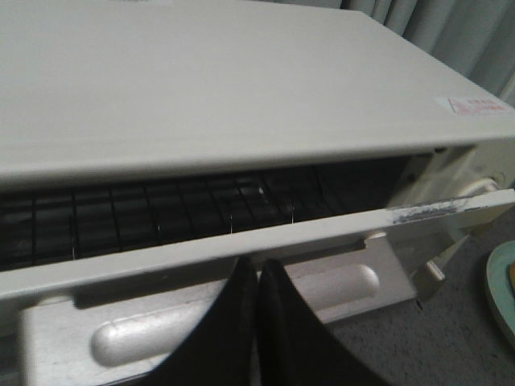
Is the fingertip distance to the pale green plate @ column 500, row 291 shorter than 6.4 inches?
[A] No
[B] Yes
A
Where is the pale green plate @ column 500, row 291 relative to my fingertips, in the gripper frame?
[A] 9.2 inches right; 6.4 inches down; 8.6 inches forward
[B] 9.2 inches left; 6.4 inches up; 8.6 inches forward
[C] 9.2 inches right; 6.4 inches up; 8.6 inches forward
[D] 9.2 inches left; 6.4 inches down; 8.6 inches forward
A
